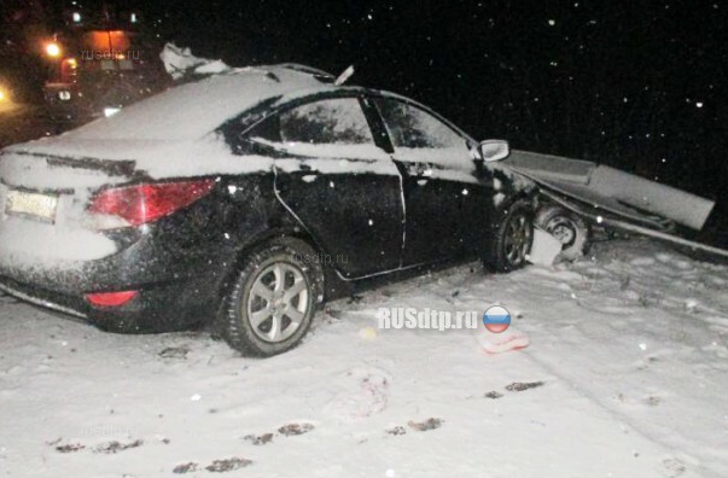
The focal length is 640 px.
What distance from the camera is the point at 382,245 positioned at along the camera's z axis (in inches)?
170

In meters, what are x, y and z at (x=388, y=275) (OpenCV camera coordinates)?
(0.17, 0.26, 4.46)

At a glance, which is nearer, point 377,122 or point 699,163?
point 377,122

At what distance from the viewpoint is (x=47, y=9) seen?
3404cm

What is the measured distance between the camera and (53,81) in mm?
15818

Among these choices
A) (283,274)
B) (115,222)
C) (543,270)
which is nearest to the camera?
(115,222)

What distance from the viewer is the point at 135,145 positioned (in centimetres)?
348

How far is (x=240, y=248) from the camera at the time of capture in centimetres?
351

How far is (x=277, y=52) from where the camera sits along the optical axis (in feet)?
54.3

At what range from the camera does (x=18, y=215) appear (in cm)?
343

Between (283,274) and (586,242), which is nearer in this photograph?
(283,274)

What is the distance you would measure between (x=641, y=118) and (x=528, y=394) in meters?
8.69

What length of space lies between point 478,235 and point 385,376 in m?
1.91

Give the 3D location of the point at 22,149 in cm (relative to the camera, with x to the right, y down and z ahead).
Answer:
(-194, -51, 359)

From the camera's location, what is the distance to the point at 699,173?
9.88 metres

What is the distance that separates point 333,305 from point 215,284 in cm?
147

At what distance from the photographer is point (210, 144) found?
348cm

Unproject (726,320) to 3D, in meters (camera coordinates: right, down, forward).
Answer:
(2.68, 0.60, 4.75)

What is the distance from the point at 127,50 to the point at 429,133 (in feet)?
42.7

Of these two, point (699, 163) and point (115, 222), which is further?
point (699, 163)

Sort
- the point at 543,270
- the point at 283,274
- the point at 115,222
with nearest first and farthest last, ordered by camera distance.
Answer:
1. the point at 115,222
2. the point at 283,274
3. the point at 543,270

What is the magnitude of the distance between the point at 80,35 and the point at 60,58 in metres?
1.18

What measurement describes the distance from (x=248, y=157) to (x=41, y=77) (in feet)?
101
